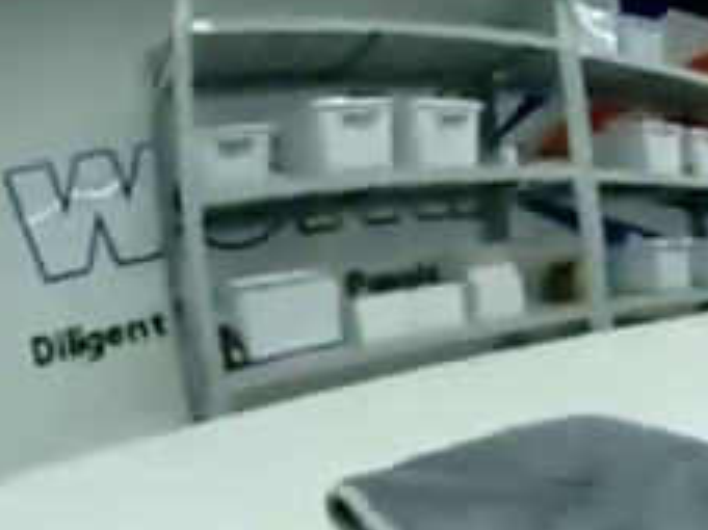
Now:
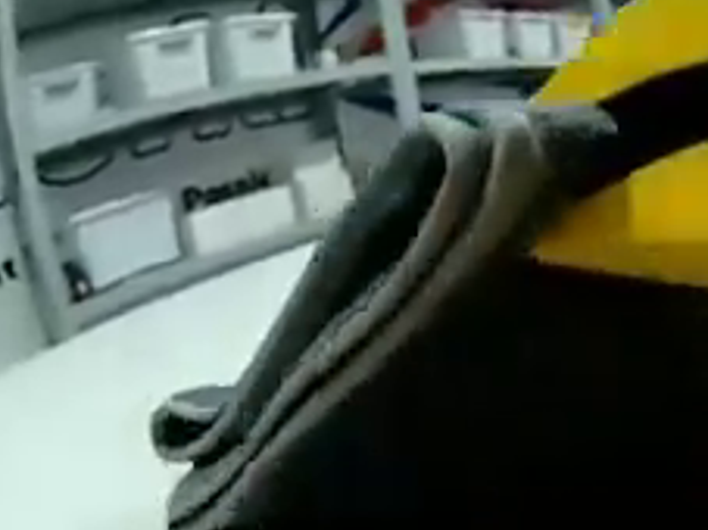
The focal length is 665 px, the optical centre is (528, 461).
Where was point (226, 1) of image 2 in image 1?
[404, 82]
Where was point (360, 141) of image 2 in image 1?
[530, 246]
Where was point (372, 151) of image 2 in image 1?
[543, 259]
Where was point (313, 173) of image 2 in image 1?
[486, 274]
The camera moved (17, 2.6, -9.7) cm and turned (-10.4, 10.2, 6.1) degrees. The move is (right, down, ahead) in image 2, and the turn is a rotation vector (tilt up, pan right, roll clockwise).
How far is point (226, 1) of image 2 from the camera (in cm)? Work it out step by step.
In image 1: (404, 82)
Lens distortion: too large to triangulate
Depth by eye: about 216.1 cm
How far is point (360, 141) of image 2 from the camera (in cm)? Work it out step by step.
In image 1: (530, 246)
Lens distortion: too large to triangulate
Depth by eye: about 289.2 cm
